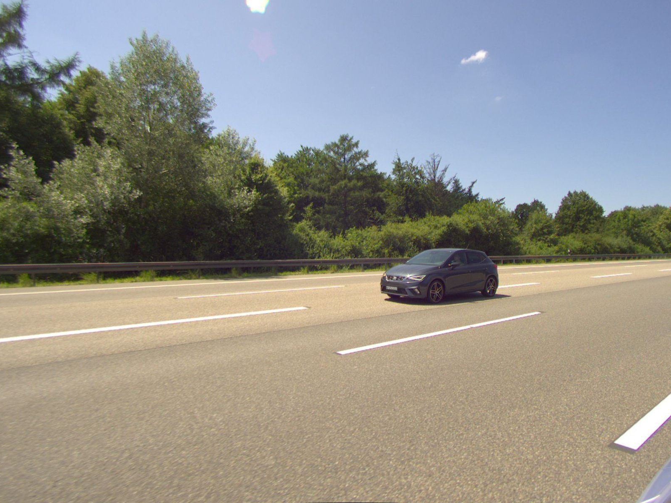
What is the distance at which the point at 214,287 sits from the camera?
14404 millimetres

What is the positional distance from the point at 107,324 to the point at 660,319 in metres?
11.2

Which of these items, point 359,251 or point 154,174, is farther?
point 359,251

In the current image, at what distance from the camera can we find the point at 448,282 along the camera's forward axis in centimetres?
1131

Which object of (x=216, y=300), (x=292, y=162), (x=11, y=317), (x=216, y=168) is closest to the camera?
(x=11, y=317)

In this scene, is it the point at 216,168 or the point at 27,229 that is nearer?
the point at 27,229

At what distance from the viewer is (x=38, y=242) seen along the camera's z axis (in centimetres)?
1981

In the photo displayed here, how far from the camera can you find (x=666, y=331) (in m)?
7.22

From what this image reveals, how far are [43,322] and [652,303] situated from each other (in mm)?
14270

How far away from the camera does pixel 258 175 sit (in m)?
25.7

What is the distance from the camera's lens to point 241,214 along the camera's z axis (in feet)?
86.4

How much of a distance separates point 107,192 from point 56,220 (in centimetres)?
312

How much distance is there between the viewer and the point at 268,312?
9.22 meters

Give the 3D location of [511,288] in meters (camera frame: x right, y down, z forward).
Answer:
(6.28, 1.28, 14.62)

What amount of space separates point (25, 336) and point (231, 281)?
10522 mm

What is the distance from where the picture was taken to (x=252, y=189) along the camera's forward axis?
25606mm

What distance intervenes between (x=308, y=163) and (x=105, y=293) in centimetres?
4916

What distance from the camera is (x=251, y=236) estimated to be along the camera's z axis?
26354mm

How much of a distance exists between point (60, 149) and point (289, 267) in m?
18.7

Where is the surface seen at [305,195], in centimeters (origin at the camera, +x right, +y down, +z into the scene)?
(-406, -744, 5697)

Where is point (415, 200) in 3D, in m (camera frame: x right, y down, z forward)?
(11.79, -7.19, 60.45)

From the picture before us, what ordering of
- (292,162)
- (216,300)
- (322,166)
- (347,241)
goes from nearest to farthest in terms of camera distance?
(216,300) → (347,241) → (322,166) → (292,162)

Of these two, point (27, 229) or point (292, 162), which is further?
point (292, 162)
